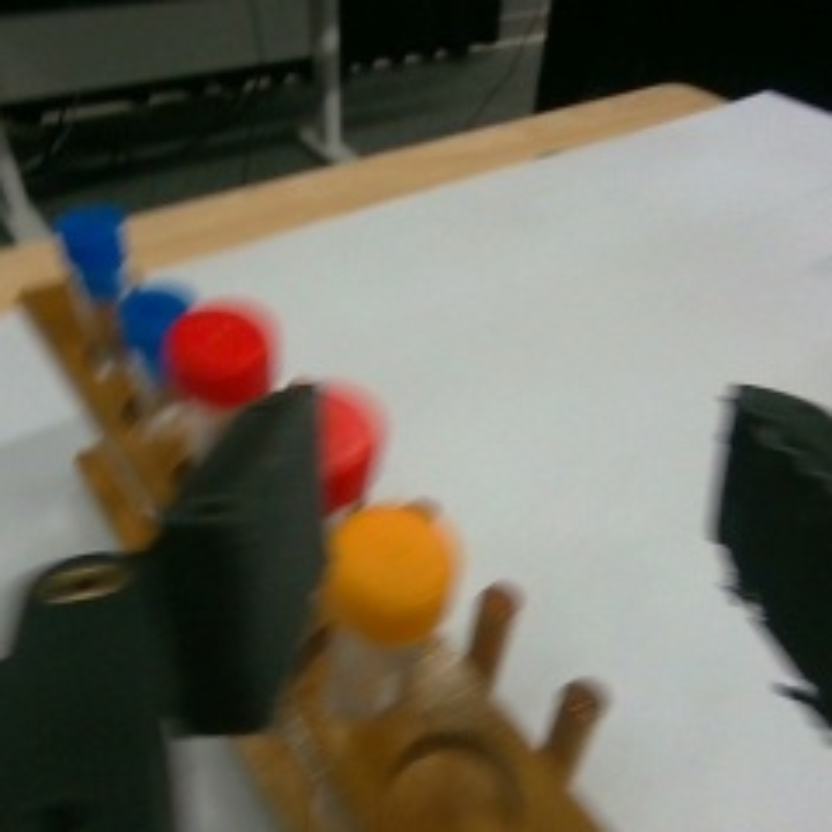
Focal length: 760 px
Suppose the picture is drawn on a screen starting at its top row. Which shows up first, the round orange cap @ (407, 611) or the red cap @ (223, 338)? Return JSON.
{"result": "the red cap"}
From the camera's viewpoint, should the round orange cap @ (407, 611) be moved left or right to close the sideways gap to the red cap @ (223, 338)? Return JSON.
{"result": "left"}
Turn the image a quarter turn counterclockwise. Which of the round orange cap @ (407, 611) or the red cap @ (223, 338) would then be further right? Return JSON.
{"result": "the round orange cap"}
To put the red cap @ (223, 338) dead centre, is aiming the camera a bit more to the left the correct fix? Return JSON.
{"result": "yes"}
